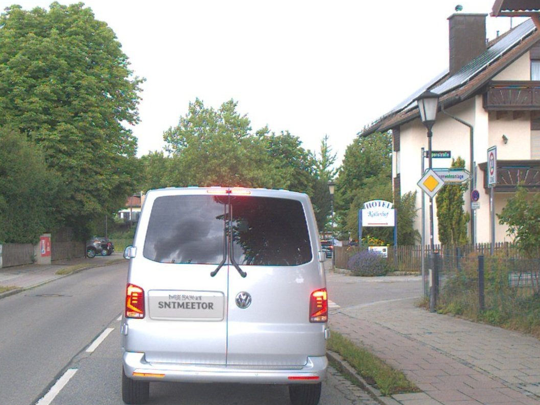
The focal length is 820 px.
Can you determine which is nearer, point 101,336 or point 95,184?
point 101,336

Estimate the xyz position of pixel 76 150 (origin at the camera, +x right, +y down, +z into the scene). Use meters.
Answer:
(-10.63, -2.75, 44.56)

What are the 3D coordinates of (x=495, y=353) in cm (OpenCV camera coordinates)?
(278, 179, 1044)

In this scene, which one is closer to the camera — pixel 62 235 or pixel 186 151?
pixel 62 235

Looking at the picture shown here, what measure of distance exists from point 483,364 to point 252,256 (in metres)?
4.05

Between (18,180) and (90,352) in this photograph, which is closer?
(90,352)

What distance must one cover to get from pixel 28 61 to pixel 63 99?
8.86 ft

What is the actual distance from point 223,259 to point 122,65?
46197 mm

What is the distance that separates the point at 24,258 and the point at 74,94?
10.5 m

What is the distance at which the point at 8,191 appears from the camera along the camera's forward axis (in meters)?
32.3

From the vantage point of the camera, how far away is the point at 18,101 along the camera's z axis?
42826 mm

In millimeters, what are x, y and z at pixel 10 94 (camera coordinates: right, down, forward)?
(-14187, -5667, 44334)

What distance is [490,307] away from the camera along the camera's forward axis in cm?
1468

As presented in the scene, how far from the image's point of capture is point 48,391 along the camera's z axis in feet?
26.5

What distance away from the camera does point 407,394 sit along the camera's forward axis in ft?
27.3

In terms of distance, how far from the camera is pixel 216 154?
77284mm

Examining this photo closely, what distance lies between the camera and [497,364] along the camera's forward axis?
31.8ft

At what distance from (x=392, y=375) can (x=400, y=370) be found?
205 millimetres

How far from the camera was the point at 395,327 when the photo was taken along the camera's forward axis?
13.7 m

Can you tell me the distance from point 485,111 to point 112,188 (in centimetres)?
2111

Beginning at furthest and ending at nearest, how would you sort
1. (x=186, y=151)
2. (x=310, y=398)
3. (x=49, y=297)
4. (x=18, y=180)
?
(x=186, y=151) → (x=18, y=180) → (x=49, y=297) → (x=310, y=398)

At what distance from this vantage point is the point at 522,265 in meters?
15.0

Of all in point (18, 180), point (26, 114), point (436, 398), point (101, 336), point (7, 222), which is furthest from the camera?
point (26, 114)
